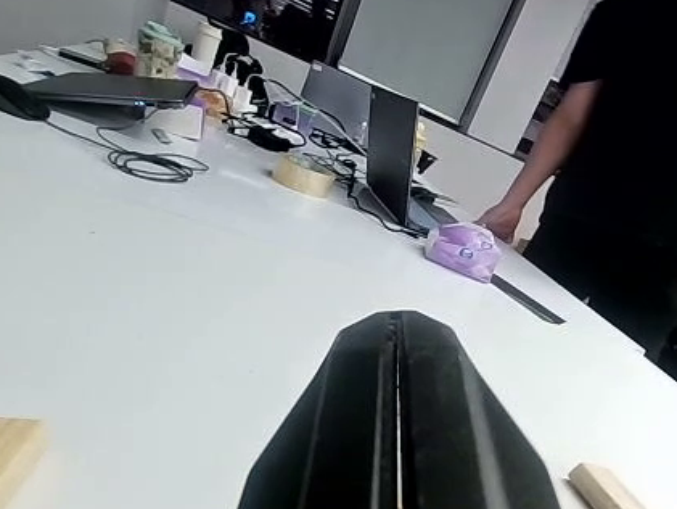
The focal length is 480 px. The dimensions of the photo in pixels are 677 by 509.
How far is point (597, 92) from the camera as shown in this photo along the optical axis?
1052 millimetres

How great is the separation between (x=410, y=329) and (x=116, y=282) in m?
0.365

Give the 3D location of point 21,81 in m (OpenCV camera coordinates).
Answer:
(-0.493, -0.268, 0.841)

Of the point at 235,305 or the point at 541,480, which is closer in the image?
the point at 541,480

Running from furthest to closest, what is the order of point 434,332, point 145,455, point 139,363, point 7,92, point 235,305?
point 7,92 → point 235,305 → point 139,363 → point 145,455 → point 434,332

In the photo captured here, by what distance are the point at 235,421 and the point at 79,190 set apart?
0.354 m

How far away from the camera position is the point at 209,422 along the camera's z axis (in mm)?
290

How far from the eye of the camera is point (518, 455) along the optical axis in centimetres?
6.0

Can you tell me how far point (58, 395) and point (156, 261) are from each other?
0.640 ft

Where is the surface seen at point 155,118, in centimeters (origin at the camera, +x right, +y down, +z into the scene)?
(-31.3, -23.2, 90.0)

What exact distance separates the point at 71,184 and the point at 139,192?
71 millimetres

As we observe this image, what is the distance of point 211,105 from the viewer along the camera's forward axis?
1.205 m

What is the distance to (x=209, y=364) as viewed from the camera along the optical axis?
0.341m

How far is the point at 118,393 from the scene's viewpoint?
28.7 cm

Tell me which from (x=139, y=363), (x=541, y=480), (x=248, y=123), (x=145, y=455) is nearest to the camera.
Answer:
(x=541, y=480)

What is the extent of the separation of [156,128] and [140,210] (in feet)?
1.329

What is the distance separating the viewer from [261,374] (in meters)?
0.352

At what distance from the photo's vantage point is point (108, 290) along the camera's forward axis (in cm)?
38.4

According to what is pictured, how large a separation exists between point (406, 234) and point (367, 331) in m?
0.845

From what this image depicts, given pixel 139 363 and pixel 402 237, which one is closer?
pixel 139 363

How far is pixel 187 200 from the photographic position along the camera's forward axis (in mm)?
636

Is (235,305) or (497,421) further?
(235,305)

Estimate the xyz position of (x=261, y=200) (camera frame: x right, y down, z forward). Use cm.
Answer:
(-11.5, -8.0, 76.1)
